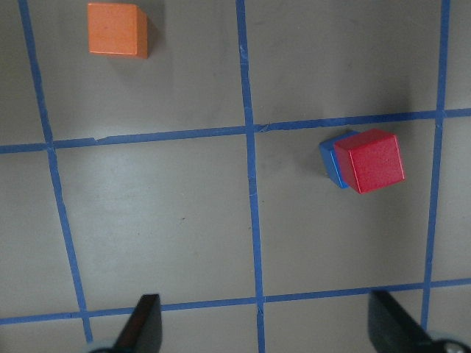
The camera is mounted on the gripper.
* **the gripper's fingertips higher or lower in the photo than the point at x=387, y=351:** higher
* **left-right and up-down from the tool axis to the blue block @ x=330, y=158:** right: 9.3 cm / up: 5.3 cm
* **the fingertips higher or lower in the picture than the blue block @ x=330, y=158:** lower
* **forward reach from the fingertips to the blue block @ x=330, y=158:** 23.3 cm
